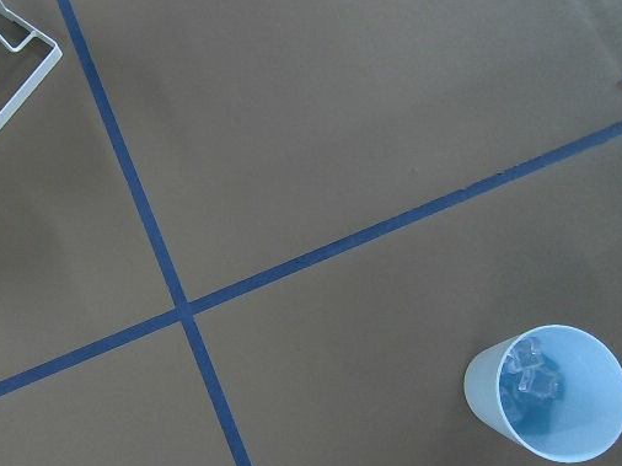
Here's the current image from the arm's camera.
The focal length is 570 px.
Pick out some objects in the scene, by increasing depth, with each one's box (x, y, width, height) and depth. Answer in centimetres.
- clear ice cube: [504, 337, 39, 37], 37.3 cm
- clear ice cube: [518, 365, 44, 35], 38.7 cm
- clear ice cube: [499, 386, 26, 38], 39.4 cm

